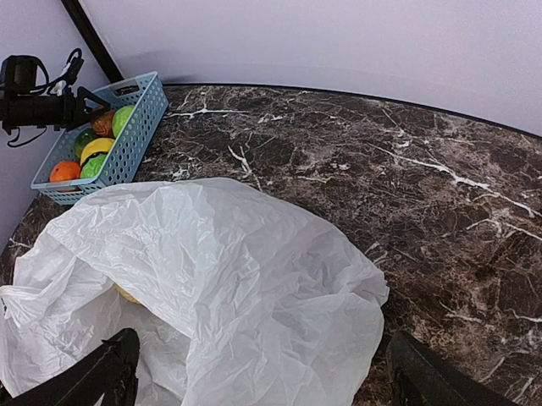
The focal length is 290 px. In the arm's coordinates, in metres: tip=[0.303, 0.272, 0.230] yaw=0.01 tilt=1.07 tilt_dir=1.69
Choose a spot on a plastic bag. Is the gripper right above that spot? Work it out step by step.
Plastic bag: at (260, 313)
Going straight down, the gripper lands at: (287, 360)
Offset right in the picture ≈ -0.013 m
Offset up in the picture ≈ 0.026 m
Picture right, in the arm's axes = (cos(yaw), sin(yaw)) = (cos(0.01), sin(0.01)) = (1.000, 0.010)
Picture up, in the arm's axes = (-sin(yaw), cos(yaw)) = (-0.010, 1.000)
Move = offset right * picture right + offset up * picture up = -0.013 * (1.000, 0.010) + 0.026 * (-0.010, 1.000) = (-0.013, 0.026) m
New position = tip + move = (0.303, 0.272) + (-0.013, 0.026) = (0.290, 0.298) m
Length of the move = sqrt((-0.013)^2 + 0.026^2) = 0.029 m
Lined up (within 0.02 m)? 0.029 >= 0.02, so no
